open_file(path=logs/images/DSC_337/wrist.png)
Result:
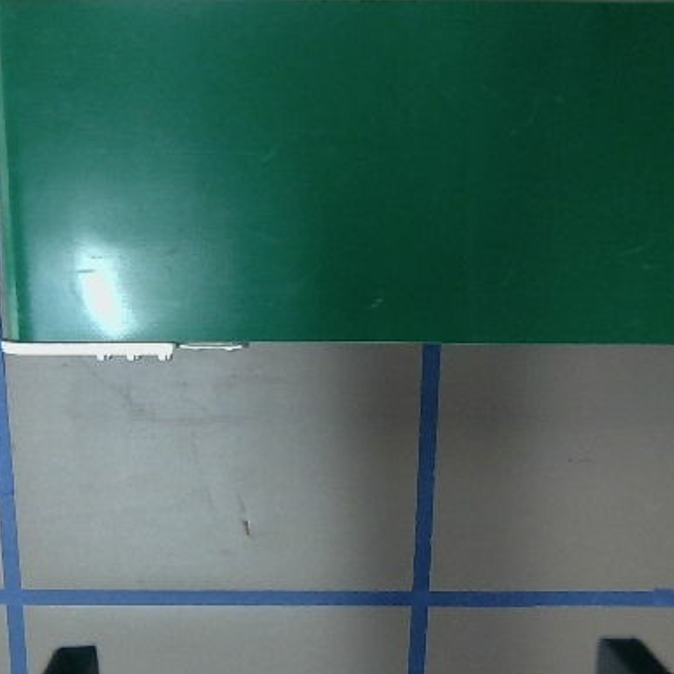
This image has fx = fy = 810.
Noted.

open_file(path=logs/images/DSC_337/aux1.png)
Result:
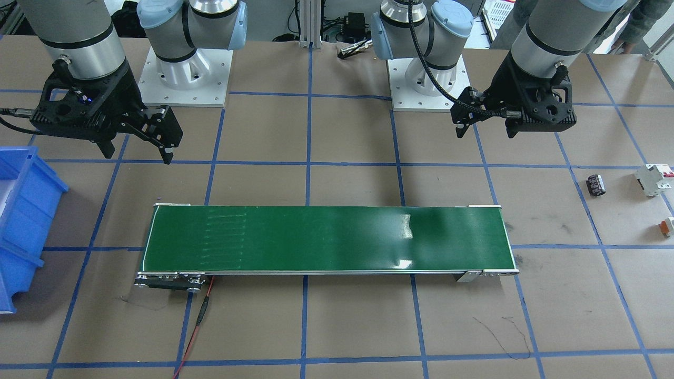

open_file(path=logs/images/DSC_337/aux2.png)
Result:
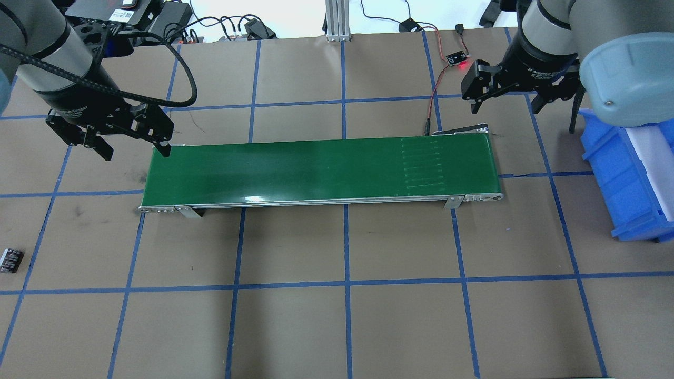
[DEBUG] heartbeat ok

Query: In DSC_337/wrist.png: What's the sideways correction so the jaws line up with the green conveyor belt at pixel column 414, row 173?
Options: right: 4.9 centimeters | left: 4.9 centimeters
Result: right: 4.9 centimeters
